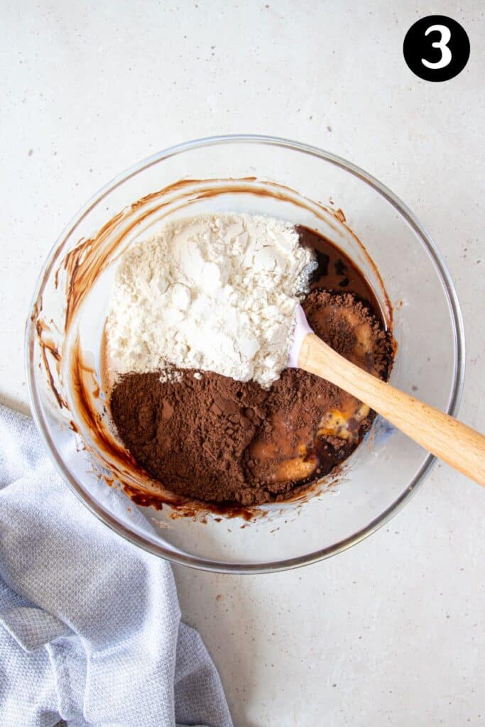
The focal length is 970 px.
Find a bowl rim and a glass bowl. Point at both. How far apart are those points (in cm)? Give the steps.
Bowl rim: at (196, 559), depth ≈ 57.3 cm
Glass bowl: at (255, 193), depth ≈ 60.6 cm
Offset in the image plane ≈ 22.4 cm
Depth offset = 60.6 - 57.3 = 3.3 cm
Distance = sqrt(offset in the image plane^2 + depth offset^2) = sqrt(22.4^2 + 3.3^2) = 22.6 cm
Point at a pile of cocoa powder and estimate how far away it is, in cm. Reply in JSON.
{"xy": [251, 417], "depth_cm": 57.8}
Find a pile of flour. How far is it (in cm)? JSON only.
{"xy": [209, 298], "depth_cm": 56.3}
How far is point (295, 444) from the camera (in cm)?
58.5
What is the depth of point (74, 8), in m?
0.63
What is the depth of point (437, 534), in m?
0.64
